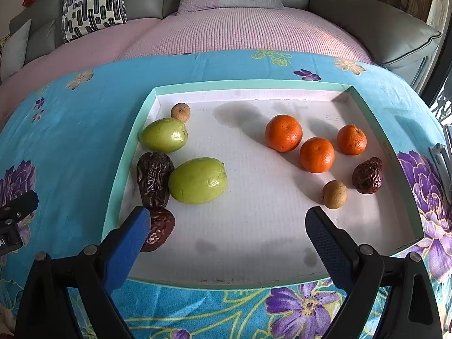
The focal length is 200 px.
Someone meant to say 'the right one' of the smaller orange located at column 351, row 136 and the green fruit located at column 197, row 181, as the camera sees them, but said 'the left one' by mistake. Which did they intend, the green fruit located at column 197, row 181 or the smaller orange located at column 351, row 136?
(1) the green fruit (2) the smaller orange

(2) the smaller orange

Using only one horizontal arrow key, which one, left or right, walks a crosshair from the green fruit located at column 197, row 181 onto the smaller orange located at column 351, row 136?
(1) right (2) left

(1) right

